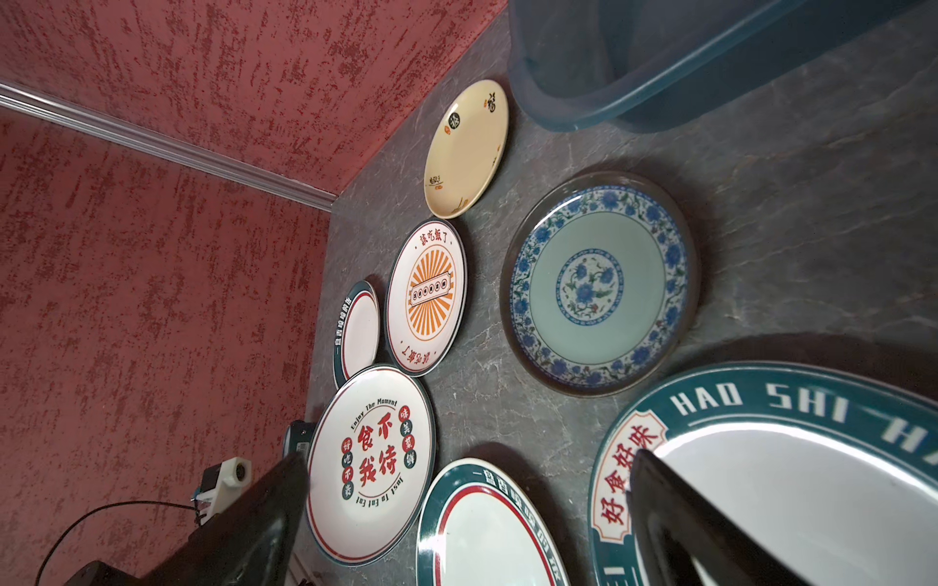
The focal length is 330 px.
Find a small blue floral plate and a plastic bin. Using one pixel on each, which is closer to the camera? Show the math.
Small blue floral plate: pixel (601, 269), depth ≈ 23.9 cm
Plastic bin: pixel (724, 37), depth ≈ 12.7 cm
Compare the depths: 12.7 < 23.9
Answer: plastic bin
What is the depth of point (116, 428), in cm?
58.9
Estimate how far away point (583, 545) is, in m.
0.218
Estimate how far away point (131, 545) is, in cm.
57.4
